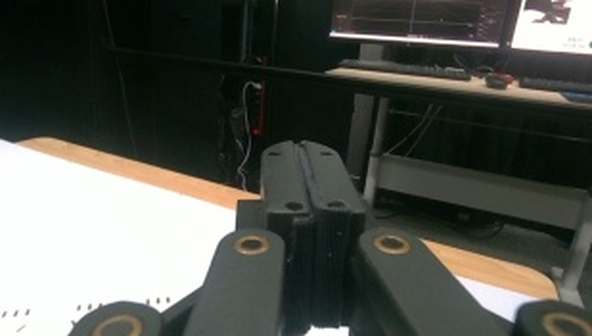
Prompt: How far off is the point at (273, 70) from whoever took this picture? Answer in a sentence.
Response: The range from the camera to the point at (273, 70) is 1.257 metres.

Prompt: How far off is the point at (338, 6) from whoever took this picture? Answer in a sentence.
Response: The range from the camera to the point at (338, 6) is 1.698 metres.

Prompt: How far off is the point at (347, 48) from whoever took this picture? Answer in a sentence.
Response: The range from the camera to the point at (347, 48) is 2.072 metres.

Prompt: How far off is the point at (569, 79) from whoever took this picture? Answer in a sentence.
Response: The range from the camera to the point at (569, 79) is 1.743 metres.

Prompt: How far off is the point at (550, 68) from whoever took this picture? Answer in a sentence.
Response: The range from the camera to the point at (550, 68) is 1.749 metres.

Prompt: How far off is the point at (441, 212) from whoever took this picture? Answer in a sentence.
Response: The range from the camera to the point at (441, 212) is 2.134 metres.

